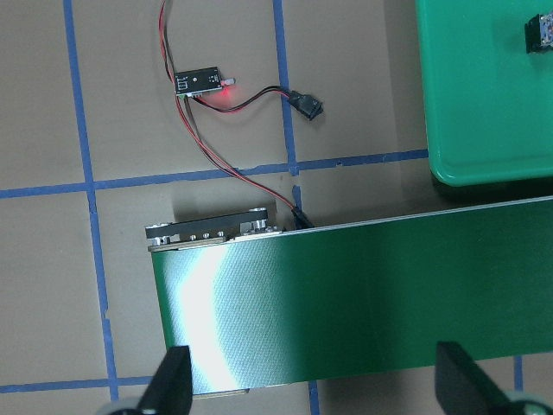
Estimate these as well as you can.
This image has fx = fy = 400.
| depth at point (75,43) | 46 cm |
| point (359,395) depth (from camera) | 48 cm |
| point (243,227) depth value | 42 cm |
